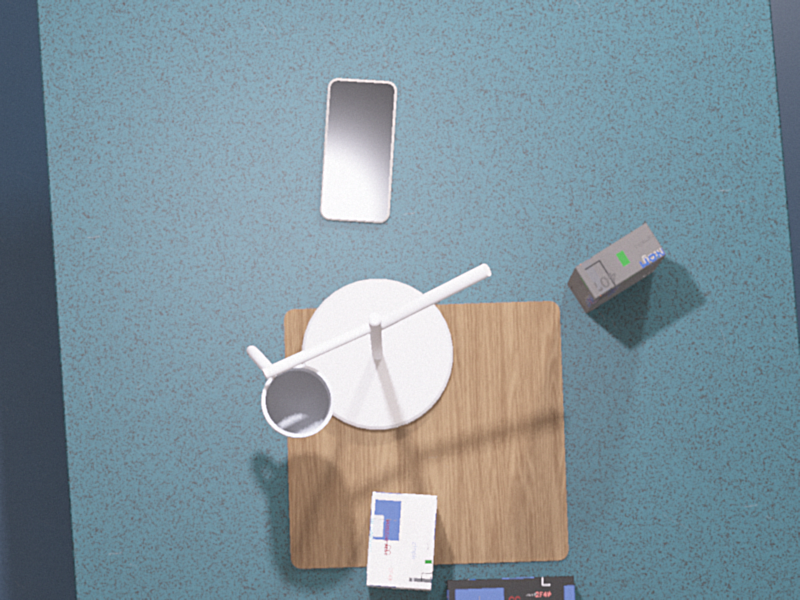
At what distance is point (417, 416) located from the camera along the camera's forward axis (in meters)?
3.63

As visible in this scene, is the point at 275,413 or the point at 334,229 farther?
the point at 334,229

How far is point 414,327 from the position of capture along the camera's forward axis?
363.4 cm

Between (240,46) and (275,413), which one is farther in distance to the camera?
(240,46)

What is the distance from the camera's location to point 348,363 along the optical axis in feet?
11.91

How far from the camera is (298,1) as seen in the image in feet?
12.09

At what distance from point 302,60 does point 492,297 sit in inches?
12.84

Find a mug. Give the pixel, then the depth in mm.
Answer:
(295, 398), 3404 mm

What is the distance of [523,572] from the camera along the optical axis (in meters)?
3.63

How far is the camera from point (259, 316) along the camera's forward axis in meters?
3.65

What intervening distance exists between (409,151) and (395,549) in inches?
17.92

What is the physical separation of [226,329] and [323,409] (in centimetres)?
28.0

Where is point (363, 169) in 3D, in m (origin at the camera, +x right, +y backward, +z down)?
(-0.039, -3.658, -0.139)

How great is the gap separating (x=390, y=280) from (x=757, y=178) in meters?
0.41

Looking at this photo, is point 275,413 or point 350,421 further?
point 350,421

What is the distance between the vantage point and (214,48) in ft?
12.07

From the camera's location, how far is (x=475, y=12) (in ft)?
12.08

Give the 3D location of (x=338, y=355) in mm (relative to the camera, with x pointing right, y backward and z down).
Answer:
(-65, -3631, 59)

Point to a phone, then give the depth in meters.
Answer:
[358, 150], 3.660 meters
